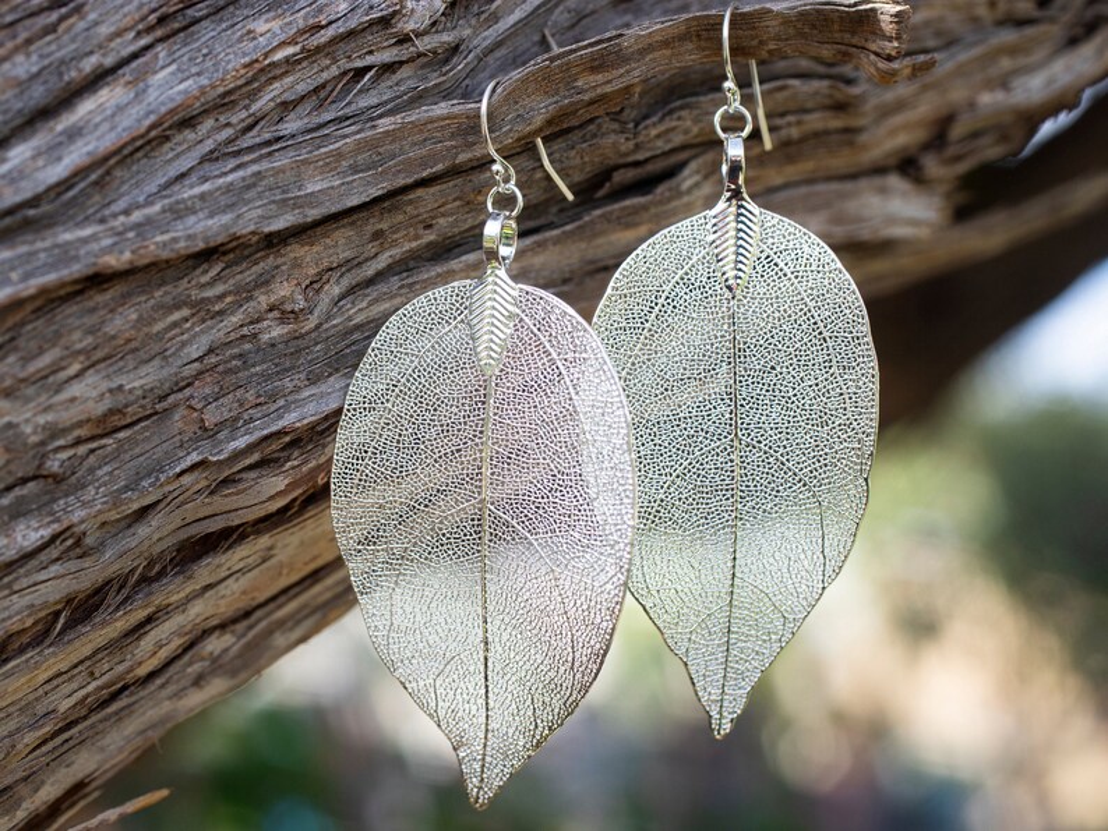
point-to-point distance the silver ear wire at (507, 169)–the earring at (487, 501)	4 cm
spatial distance the metal leaf cap at (491, 317) to the skeleton leaf pendant at (741, 430)	3 cm
the earring at (487, 501) depth estimate	20 cm
distance from the point at (325, 357) to the point at (60, 268)	4 cm
the point at (325, 357) depth	21 cm
